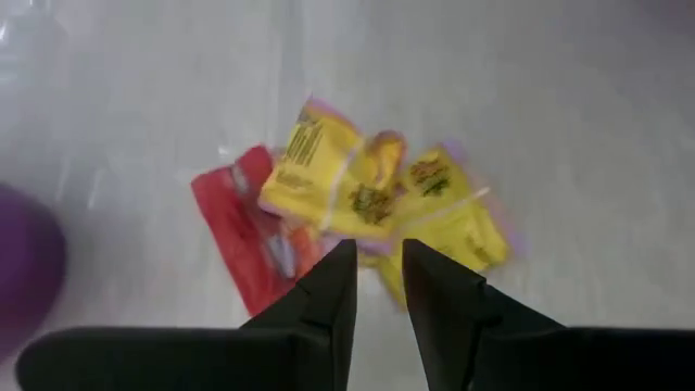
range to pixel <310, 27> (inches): 10
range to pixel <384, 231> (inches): 8
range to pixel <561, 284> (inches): 8
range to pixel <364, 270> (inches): 8
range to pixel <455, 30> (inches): 10
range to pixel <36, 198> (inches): 9
